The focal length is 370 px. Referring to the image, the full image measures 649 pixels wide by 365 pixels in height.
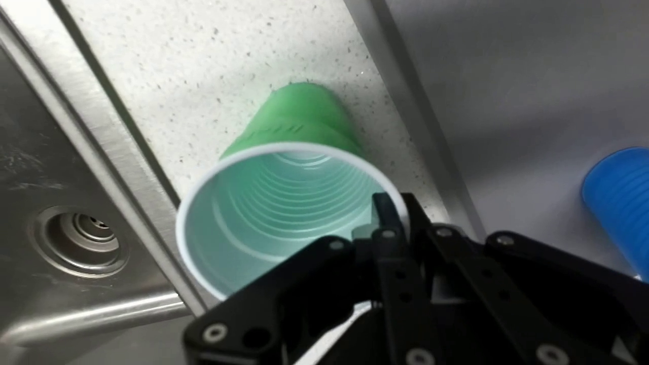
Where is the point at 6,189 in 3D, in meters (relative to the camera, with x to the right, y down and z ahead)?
(-0.364, 0.013, 0.419)

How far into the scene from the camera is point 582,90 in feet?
0.779

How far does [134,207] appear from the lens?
278 mm

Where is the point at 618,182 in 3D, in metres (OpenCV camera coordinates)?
(0.193, 0.003, 0.245)

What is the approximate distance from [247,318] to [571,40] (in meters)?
0.241

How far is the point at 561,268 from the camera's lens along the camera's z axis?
10.5cm

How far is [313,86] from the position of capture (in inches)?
8.87

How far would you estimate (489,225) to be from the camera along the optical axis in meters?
0.293

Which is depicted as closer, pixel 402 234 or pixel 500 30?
pixel 402 234

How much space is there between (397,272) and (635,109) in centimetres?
24.7

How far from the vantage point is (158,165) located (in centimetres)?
26.0

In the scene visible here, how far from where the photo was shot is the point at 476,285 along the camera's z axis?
90mm

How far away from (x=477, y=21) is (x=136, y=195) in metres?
0.254

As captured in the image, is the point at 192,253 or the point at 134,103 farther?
the point at 134,103

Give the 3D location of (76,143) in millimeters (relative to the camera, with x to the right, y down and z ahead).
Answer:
(-170, -24, 251)

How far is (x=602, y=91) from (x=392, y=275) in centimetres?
22.9

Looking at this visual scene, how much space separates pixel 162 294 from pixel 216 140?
0.324 metres

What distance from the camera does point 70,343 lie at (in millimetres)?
497

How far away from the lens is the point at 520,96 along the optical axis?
23.8 centimetres

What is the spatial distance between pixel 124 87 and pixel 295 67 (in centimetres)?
10.7

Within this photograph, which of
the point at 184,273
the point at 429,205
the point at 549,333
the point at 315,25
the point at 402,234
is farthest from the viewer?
the point at 184,273

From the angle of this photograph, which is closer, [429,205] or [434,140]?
[434,140]

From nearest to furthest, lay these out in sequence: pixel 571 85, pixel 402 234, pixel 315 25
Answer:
pixel 402 234
pixel 315 25
pixel 571 85
